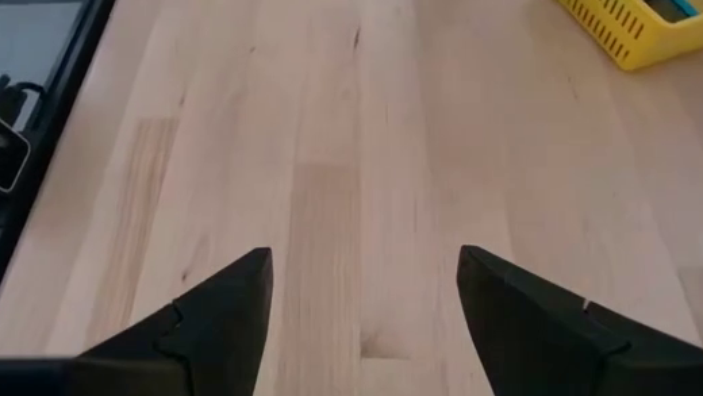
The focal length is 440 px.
From the lens, the surface at (476, 166) is about 12.0 in away.
The straight-line distance between the surface at (342, 281) and the surface at (563, 385) is 8.0 in.
Along the camera's viewing axis, the surface at (563, 385) is 2.7 in out.
